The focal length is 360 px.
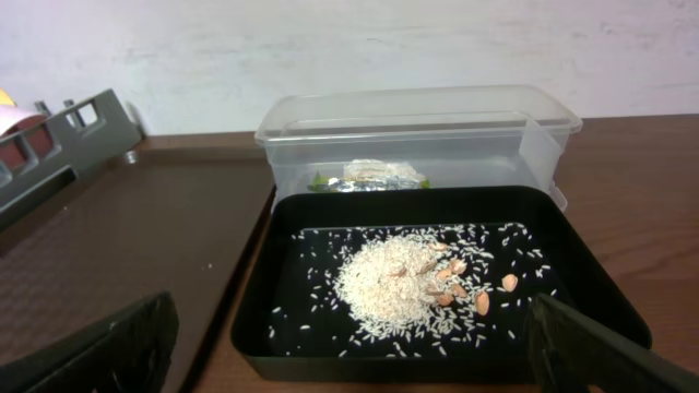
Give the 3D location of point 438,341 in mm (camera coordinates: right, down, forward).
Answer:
(69, 110, 265)

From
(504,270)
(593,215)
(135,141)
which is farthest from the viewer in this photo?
(135,141)

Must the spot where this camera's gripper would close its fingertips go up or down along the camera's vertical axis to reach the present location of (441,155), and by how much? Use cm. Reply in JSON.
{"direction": "up", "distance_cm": 7.3}

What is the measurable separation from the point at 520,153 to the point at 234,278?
0.31 metres

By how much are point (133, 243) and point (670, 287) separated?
1.688 ft

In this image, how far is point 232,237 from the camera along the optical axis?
1.267 feet

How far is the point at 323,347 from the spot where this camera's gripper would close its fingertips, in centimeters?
19.2

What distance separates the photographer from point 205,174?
0.51 meters

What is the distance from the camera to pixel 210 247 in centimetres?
37.5

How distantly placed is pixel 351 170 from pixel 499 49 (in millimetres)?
333

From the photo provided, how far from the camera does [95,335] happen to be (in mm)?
71

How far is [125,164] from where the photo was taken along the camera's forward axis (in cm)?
56.0

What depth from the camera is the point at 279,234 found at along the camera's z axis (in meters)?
0.36

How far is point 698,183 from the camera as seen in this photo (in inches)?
15.83

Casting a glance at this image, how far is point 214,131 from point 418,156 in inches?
16.91

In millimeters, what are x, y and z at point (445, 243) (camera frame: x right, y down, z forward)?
(98, 49, 350)

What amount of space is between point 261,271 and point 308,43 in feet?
1.25

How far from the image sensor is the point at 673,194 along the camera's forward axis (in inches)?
15.38

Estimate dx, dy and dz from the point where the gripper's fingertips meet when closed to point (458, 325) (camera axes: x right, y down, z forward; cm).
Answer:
(8.7, 6.7, 17.9)

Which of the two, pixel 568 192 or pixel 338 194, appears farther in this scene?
pixel 568 192

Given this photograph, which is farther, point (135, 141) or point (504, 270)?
point (135, 141)

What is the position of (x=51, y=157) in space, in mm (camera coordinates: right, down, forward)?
(-395, -50, 471)

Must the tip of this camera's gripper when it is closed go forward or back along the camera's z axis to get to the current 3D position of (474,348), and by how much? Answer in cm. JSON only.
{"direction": "forward", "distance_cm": 16.2}

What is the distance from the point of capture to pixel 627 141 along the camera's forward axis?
1.628ft

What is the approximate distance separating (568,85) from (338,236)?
44.4cm

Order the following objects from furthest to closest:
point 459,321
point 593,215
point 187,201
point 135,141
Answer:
point 135,141 → point 187,201 → point 593,215 → point 459,321

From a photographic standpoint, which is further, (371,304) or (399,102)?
(399,102)
